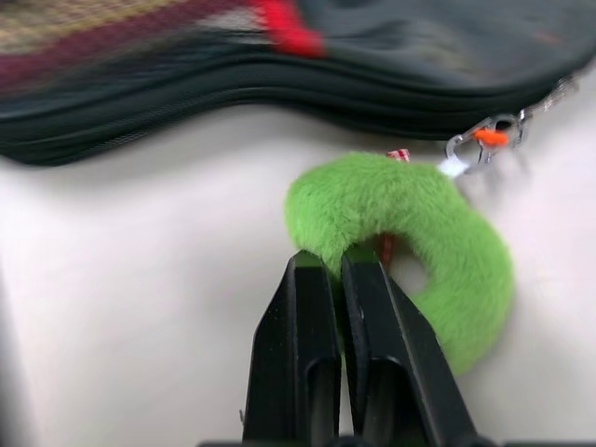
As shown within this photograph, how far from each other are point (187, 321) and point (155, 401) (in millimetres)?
22

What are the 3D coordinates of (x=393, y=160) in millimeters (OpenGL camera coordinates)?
(27, 17, -99)

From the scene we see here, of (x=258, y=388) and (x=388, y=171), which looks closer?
(x=258, y=388)

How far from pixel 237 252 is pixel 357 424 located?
0.060m

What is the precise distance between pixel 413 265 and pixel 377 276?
0.029m

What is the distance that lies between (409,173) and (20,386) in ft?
0.387

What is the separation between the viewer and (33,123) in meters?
0.103

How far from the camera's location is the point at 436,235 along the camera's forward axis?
0.096m

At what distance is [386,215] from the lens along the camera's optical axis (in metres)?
0.094

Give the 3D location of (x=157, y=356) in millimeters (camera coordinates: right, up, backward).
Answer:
(-38, -37, -102)

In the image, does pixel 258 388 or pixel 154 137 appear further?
pixel 154 137

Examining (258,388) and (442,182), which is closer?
(258,388)

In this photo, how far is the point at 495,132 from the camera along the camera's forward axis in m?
0.120

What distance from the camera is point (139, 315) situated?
105mm

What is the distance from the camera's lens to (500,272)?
0.094 metres

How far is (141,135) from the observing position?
0.119 metres

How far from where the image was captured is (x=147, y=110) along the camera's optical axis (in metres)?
0.112
